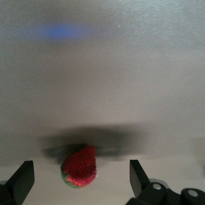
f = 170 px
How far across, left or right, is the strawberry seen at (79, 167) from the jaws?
Probably 0.1 cm to the left.
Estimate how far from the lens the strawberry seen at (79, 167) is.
The depth is 14.5 cm.
